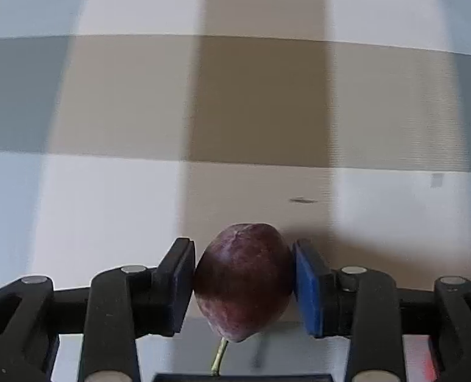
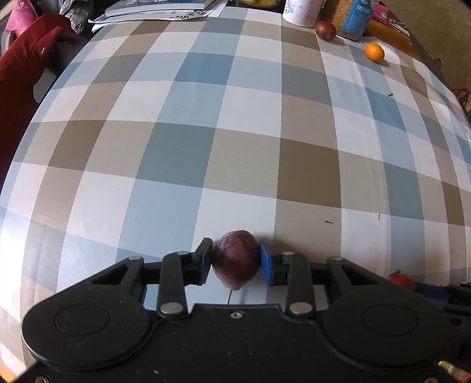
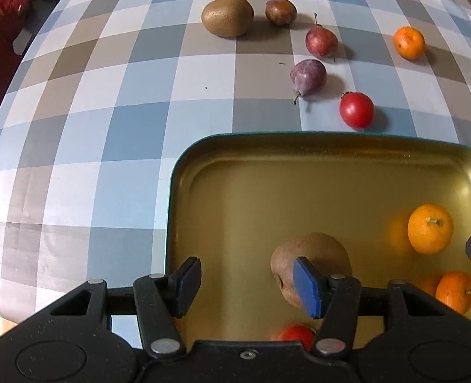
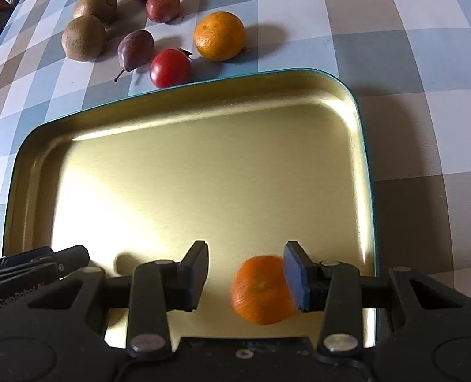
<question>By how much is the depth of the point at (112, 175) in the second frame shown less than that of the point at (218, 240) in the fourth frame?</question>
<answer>4.0 centimeters</answer>
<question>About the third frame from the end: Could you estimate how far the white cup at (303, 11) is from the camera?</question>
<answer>27.6 centimeters</answer>
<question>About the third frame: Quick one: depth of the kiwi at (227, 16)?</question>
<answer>25.9 centimeters</answer>
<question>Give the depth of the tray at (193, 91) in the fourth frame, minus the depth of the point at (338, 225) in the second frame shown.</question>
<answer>4.9 centimeters</answer>
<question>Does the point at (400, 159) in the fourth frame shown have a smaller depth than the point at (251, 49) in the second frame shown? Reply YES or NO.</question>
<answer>YES</answer>
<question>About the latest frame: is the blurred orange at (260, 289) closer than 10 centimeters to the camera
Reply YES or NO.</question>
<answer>NO</answer>
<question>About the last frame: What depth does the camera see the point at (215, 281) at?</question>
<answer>21.8 centimeters</answer>
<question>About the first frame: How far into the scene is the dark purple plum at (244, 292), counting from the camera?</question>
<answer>13.8 centimeters</answer>
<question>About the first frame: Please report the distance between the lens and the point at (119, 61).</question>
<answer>20.6 centimeters</answer>
